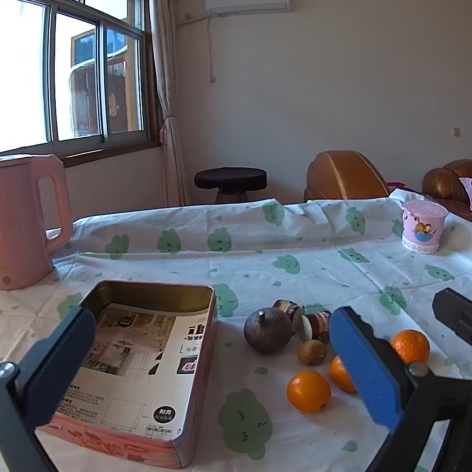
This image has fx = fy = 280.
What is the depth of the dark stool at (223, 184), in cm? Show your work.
Real span: about 55.5 cm
Edges: (196, 186), (266, 183)
Span in the image = sqrt((266 - 196)^2 + (186 - 183)^2) = 70 px
Distance = focal length * real span / span in the image = 280 * 55.5 / 70 = 222.0 cm
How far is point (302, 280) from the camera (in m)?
0.399
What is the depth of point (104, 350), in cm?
27.8
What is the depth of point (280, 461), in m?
0.153
